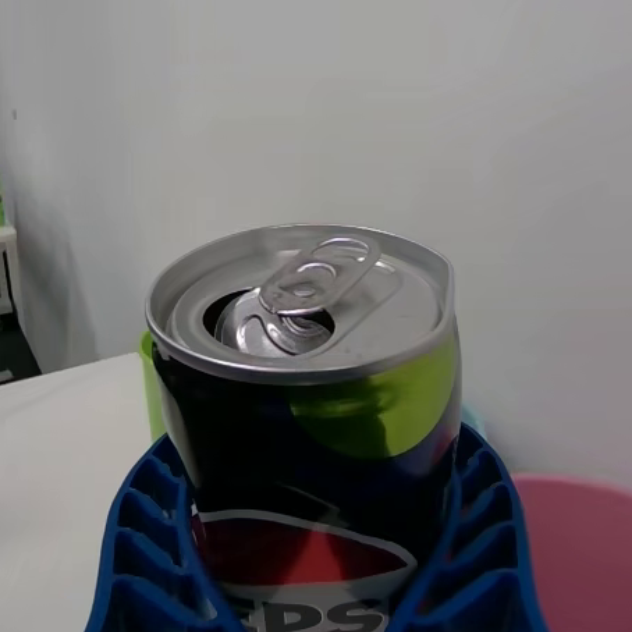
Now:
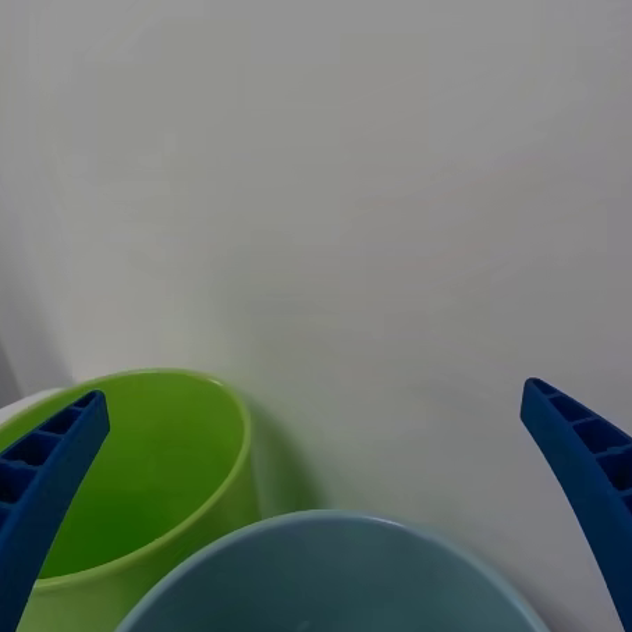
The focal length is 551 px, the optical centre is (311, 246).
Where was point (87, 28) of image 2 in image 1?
[244, 80]
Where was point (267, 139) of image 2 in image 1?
[359, 157]
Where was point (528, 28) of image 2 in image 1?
[495, 109]
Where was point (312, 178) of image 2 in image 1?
[383, 180]
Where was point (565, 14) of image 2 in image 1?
[511, 104]
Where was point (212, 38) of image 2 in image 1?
[333, 96]
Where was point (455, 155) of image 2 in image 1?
[460, 168]
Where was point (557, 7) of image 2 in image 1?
[508, 101]
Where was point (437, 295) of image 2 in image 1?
[445, 246]
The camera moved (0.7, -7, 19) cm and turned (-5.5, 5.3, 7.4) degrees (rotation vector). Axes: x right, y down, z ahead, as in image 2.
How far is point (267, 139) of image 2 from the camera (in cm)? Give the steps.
Match in image 1: (359, 157)
Lens distortion: small
Without the rotation = (359, 157) rotated by (5.5, -5.3, -7.4) degrees = (293, 100)
Shift in y = 100 - 139 = -39 px
Pixels from centre = 100 - 246 = -146 px
Depth = (focal length * move down - pixels from centre * move ahead) / shift = (551 * (-7) - (-146) * 19) / (-39) = (-3857 - (-2774)) / (-39) = -1083 / (-39) = 27.8 cm
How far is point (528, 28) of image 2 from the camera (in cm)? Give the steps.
Match in image 1: (495, 109)
Lens distortion: small
Without the rotation = (495, 109) rotated by (5.5, -5.3, -7.4) degrees = (422, 36)
Shift in x = 422 - 528 = -106 px
Pixels from centre = 422 - 311 = 111 px
Depth = (focal length * move right - pixels from centre * move ahead) / shift = (551 * 0.7 - 111 * 19) / (-106) = (385.7 - 2109) / (-106) = -1723.3 / (-106) = 16.3 cm
